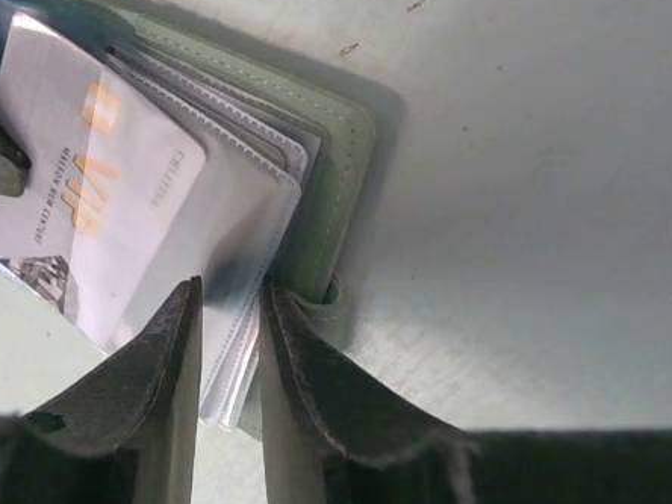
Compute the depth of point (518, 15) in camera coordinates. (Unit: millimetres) 108 mm
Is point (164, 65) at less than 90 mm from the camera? no
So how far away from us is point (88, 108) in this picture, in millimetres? 142 mm
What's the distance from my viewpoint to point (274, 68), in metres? 0.129 m
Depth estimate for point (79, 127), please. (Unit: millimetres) 146 mm
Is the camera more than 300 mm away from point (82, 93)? no
